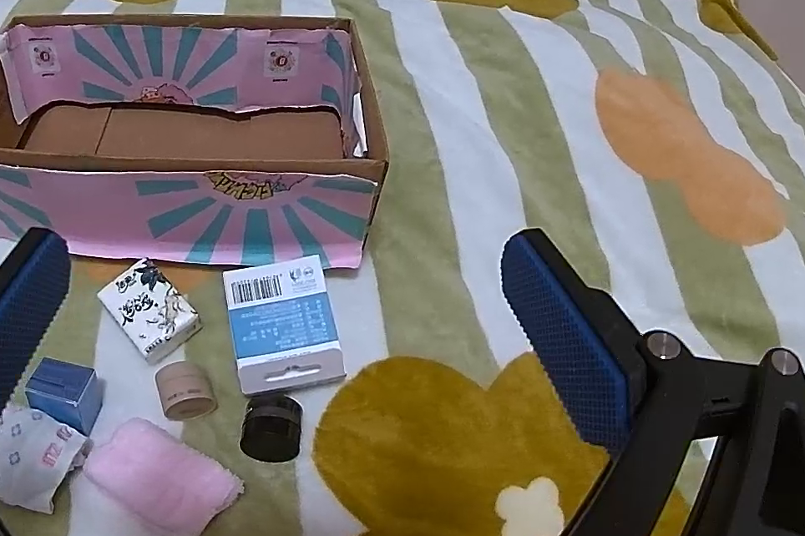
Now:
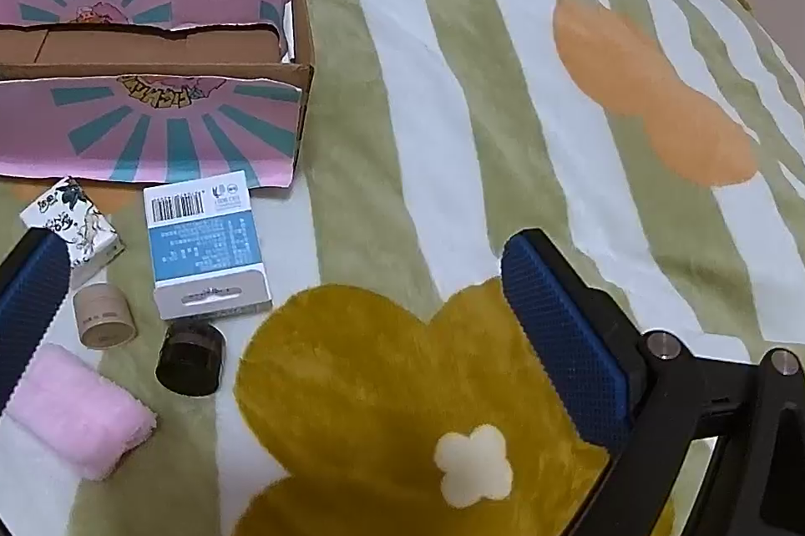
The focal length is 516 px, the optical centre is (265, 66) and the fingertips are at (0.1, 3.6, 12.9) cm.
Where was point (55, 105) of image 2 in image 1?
[138, 195]
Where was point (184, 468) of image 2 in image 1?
[267, 528]
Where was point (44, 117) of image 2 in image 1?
[125, 205]
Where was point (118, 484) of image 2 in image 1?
out of view
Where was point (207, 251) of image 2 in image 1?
[286, 331]
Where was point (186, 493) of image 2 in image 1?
out of view
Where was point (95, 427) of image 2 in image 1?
[185, 495]
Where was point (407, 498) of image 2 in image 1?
out of view
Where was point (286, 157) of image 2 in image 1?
[355, 240]
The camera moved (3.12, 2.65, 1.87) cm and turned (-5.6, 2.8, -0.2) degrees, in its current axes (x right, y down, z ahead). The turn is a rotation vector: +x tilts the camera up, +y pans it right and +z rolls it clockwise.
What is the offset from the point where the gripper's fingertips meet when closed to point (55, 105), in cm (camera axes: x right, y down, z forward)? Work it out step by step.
In image 1: (138, 195)
Lens distortion: too large to triangulate
Estimated depth ≈ 29.0 cm
Right of the camera ≈ -12.6 cm
Down from the camera ≈ 2.3 cm
From the fingertips = (right, down, depth) - fingertips = (-12.6, 2.3, 29.0) - (0.1, 3.6, 12.9) = (-12.7, -1.3, 16.1) cm
Would closing now pinch that exact spot? no
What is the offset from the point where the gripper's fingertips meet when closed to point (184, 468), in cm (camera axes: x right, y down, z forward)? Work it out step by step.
In image 1: (267, 528)
Lens distortion: too large to triangulate
Estimated depth ≈ 20.7 cm
Right of the camera ≈ -4.3 cm
Down from the camera ≈ 21.1 cm
From the fingertips = (right, down, depth) - fingertips = (-4.3, 21.1, 20.7) - (0.1, 3.6, 12.9) = (-4.4, 17.5, 7.8) cm
Would closing now pinch that exact spot? no
